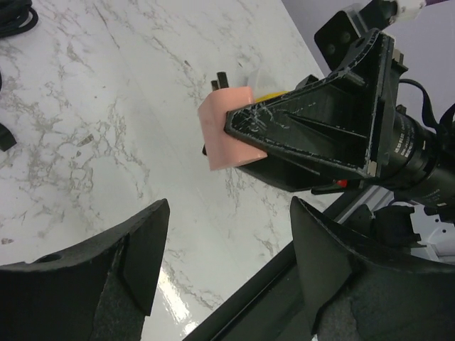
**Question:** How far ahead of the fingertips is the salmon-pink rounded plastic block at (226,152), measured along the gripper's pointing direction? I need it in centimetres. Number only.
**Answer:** 2.6

